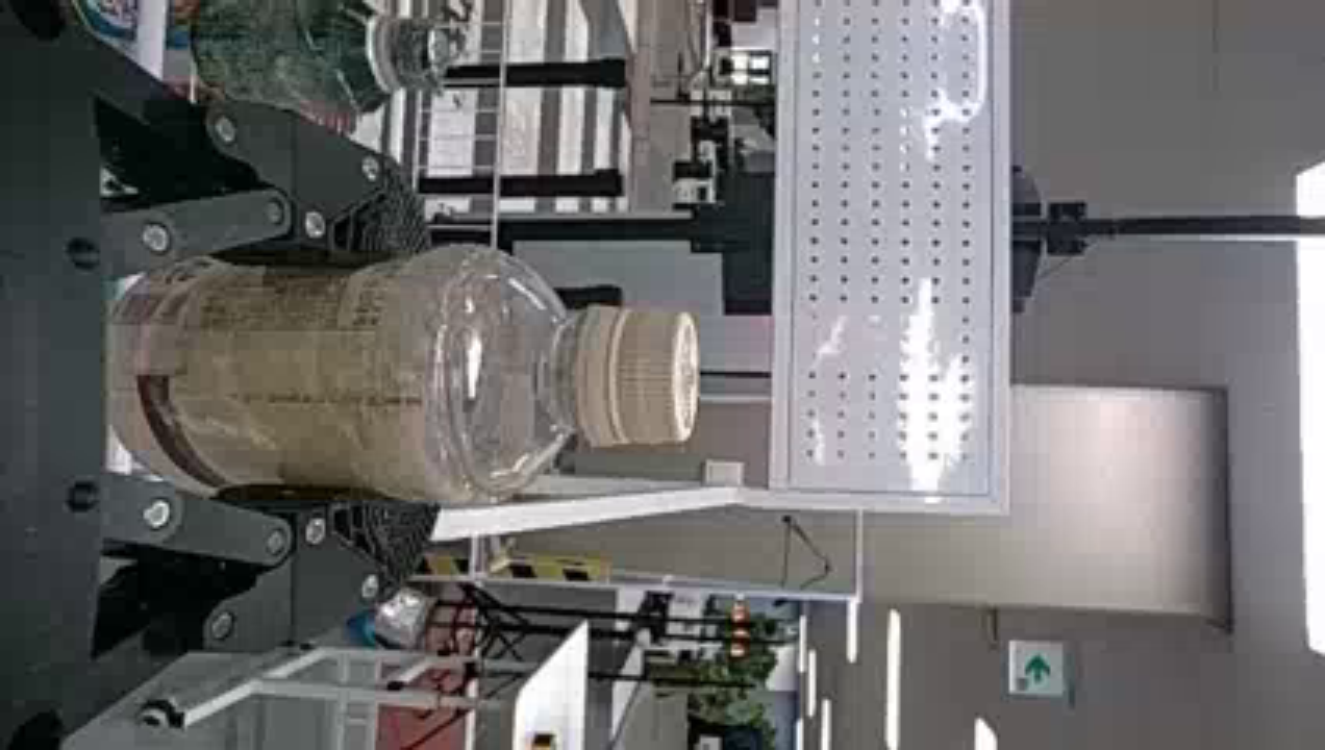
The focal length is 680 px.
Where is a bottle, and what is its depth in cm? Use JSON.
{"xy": [320, 57], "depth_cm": 37.2}
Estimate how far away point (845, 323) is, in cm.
55.8
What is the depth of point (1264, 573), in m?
1.855
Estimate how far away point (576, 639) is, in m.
1.728
